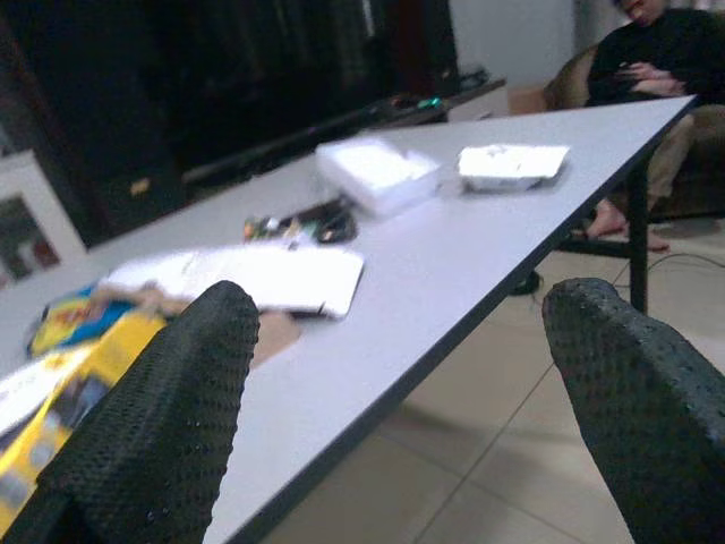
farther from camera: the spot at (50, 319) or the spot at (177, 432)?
Given the spot at (50, 319) and the spot at (177, 432), the farther one from the lens is the spot at (50, 319).

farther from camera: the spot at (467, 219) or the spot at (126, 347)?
Given the spot at (467, 219) and the spot at (126, 347), the farther one from the lens is the spot at (467, 219).

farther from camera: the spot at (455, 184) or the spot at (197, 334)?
Given the spot at (455, 184) and the spot at (197, 334), the farther one from the lens is the spot at (455, 184).

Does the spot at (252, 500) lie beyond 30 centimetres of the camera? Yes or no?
No.

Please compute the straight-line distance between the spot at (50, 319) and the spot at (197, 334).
Measured in 3D, the distance from the spot at (50, 319) to the spot at (197, 334) is 41.7 centimetres.

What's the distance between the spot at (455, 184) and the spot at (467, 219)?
The spot at (455, 184) and the spot at (467, 219) are 12.8 centimetres apart.

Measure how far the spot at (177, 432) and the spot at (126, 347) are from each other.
The spot at (126, 347) lies at a distance from the spot at (177, 432) of about 28.8 centimetres.

